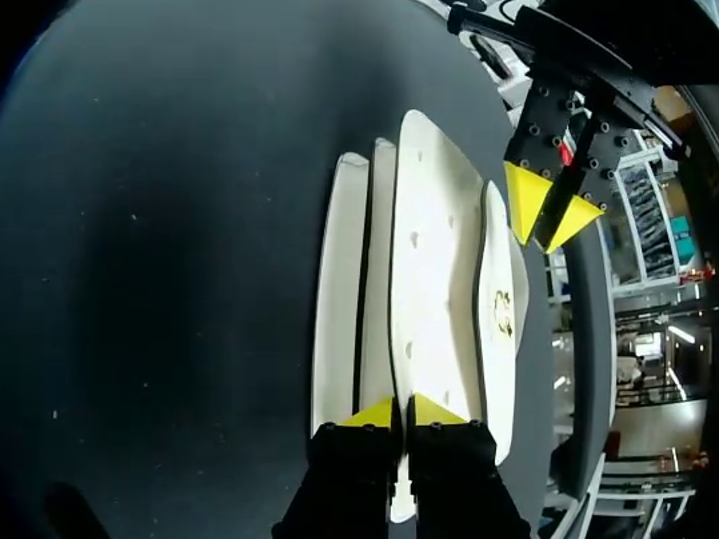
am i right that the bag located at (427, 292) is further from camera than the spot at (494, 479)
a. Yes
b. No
a

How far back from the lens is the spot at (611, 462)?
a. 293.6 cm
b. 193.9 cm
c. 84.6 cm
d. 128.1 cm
d

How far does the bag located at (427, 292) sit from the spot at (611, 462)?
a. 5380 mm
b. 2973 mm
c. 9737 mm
b

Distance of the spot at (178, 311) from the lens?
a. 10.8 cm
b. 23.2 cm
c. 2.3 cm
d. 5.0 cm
a

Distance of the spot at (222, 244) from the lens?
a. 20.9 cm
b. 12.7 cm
b

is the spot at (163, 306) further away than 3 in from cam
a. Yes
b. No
a

